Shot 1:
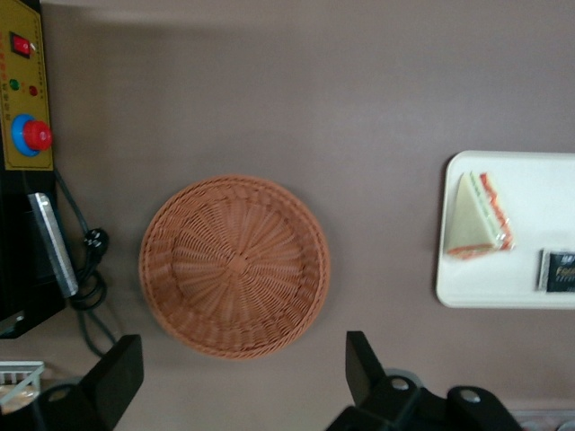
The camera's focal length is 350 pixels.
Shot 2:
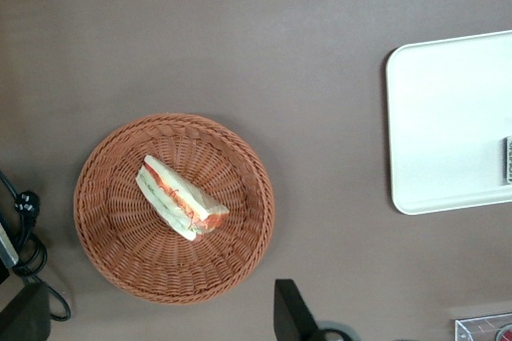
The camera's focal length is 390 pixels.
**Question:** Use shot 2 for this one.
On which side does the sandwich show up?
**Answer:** left

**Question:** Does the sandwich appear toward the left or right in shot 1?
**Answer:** right

